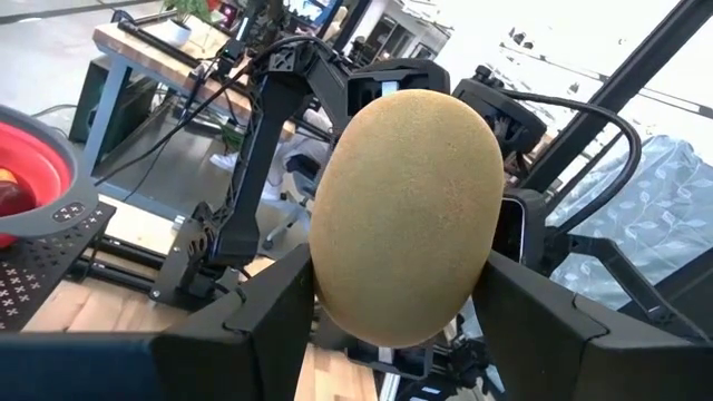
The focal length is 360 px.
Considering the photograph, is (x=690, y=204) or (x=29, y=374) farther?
(x=690, y=204)

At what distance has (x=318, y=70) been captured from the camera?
0.434 metres

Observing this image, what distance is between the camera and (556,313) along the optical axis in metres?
0.065

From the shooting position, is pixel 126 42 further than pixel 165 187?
No

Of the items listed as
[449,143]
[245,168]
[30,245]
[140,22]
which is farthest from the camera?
[140,22]

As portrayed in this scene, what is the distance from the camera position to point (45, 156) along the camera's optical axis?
1.287 feet

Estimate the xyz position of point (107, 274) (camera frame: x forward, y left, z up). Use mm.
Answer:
(531, 373, -106)

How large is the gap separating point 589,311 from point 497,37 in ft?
17.313

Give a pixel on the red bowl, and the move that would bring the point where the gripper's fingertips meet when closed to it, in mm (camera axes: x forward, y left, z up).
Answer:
[32, 162], offset (279, 365, 64)

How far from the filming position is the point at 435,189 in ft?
0.273

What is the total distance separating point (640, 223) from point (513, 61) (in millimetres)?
3353

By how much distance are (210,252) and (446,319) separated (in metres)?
0.501

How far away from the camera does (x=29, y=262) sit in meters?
0.356

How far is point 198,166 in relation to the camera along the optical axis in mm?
2228

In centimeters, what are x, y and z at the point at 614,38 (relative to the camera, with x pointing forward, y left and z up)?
(409.6, -293.3, 189.4)

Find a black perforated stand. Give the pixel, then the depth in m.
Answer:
(40,267), 0.358 m

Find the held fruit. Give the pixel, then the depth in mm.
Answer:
(406, 217), 83 mm

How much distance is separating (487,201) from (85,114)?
7.483 feet

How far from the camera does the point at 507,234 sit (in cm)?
21.5

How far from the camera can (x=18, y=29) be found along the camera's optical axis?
2.522m
